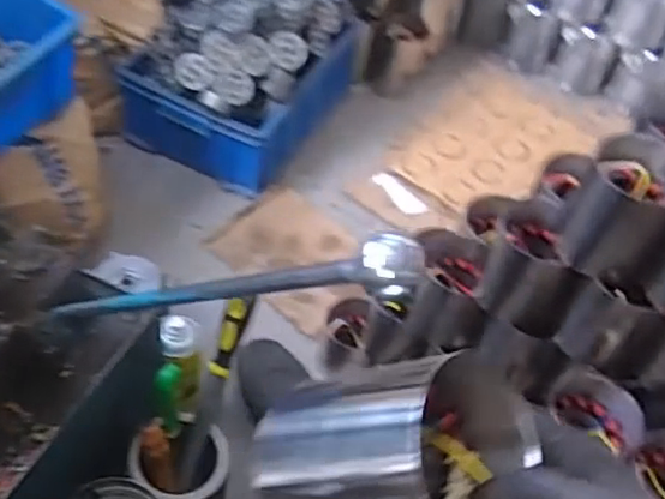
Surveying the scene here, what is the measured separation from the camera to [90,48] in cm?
130.0

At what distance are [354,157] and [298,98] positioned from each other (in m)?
0.170

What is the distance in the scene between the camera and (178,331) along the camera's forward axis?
87.4 centimetres

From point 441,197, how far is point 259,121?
347 mm

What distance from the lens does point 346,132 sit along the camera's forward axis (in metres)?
1.443

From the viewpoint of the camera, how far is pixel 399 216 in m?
1.314

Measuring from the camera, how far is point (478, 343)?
87.6 cm

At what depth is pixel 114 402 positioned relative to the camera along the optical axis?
0.739 meters

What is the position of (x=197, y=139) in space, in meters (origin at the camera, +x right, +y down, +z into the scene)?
(-0.230, -0.177, 1.237)

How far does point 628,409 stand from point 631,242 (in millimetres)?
182

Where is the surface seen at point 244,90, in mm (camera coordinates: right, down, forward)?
(-146, -244, 1193)

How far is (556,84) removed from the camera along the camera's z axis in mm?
1647

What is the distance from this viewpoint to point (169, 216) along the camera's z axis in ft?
4.311

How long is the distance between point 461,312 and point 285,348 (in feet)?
0.986

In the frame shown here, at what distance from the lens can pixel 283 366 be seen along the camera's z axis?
3.453ft

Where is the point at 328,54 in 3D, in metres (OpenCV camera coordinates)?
(-0.015, -0.338, 1.367)

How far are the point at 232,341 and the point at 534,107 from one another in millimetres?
1025

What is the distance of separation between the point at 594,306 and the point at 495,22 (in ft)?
3.582
